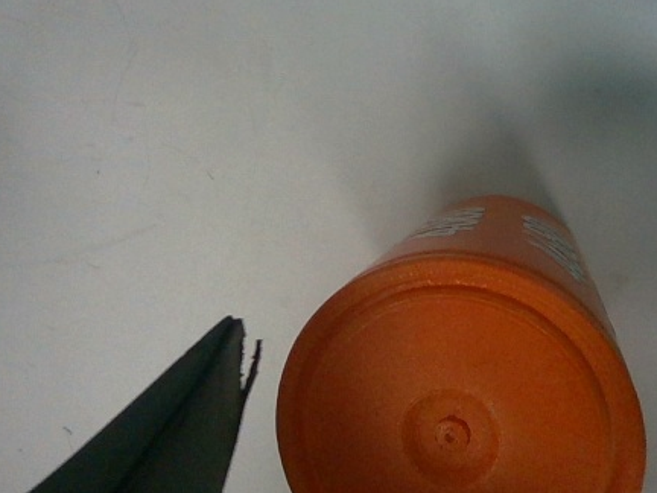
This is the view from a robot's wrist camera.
Depth of the orange cylinder at x=460, y=407 from the viewer, in cm? Tell me briefly.
Answer:
7.4 cm, roughly.
